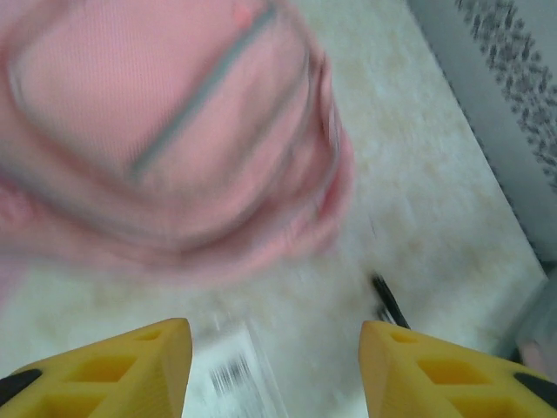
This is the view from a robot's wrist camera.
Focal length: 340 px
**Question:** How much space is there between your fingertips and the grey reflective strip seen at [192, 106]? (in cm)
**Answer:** about 19.9 cm

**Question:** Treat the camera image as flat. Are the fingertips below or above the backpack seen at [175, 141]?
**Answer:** below

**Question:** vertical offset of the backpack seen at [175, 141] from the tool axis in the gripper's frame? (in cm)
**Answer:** 1.2 cm up

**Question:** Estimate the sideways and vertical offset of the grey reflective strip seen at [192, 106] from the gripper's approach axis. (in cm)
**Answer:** 6.0 cm left, then 3.2 cm up

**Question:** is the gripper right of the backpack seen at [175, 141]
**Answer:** yes

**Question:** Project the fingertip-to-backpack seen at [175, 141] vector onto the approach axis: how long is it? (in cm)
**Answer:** about 16.5 cm

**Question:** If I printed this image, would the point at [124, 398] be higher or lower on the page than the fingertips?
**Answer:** lower

